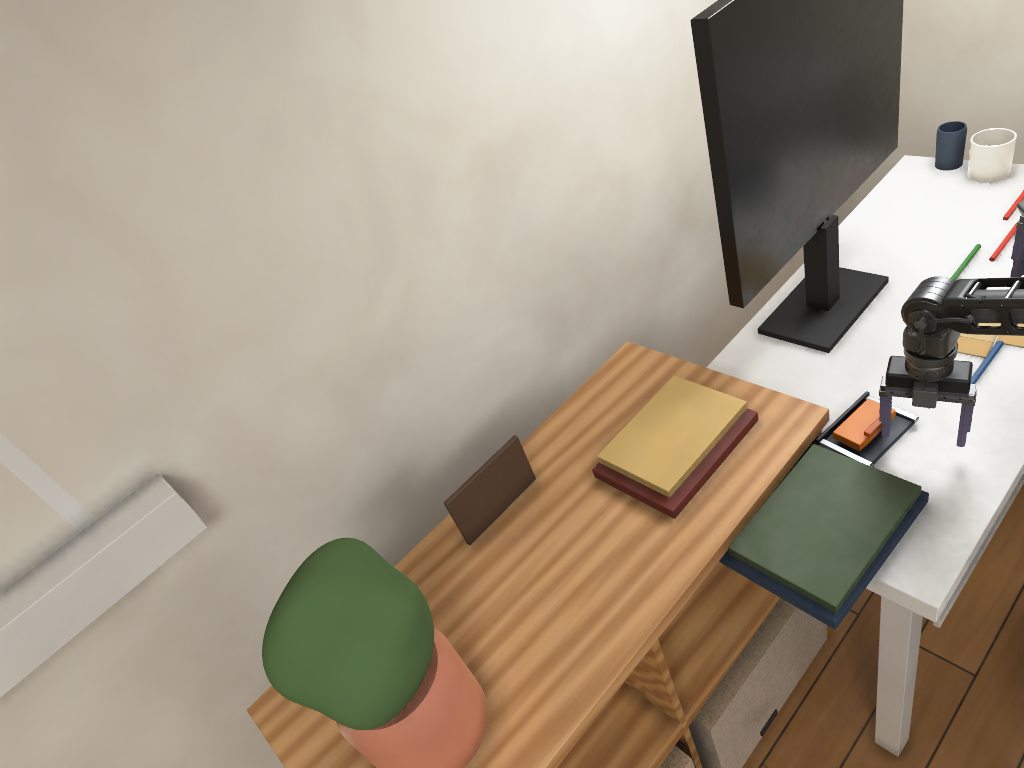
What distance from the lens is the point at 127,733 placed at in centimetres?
139.2

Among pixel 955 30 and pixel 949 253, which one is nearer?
pixel 949 253

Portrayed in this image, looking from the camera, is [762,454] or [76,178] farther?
[762,454]

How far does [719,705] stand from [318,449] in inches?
37.30

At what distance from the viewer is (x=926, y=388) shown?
1.054m

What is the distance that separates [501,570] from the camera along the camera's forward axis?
120.5cm

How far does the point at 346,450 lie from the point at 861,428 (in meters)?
1.025

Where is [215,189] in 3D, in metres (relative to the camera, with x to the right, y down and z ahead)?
(-0.503, -0.330, 1.193)

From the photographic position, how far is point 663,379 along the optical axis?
1.431m

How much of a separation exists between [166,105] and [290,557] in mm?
920

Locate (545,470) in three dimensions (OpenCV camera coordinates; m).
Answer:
(0.064, 0.166, 1.345)

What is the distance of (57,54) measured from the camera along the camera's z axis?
3.263ft

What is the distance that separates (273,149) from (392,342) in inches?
18.41

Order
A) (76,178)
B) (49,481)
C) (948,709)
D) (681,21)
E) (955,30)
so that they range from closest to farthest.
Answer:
1. (76,178)
2. (49,481)
3. (948,709)
4. (681,21)
5. (955,30)

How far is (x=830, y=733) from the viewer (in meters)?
1.570

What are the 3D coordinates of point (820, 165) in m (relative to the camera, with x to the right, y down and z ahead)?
(0.569, -0.403, 1.297)

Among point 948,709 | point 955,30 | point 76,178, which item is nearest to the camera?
point 76,178

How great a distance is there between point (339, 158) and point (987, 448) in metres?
1.242

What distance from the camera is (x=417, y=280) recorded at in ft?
5.026

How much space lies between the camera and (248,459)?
1389 mm

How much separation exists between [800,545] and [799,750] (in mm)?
761

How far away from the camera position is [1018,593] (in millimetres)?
1665

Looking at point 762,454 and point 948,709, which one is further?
point 948,709
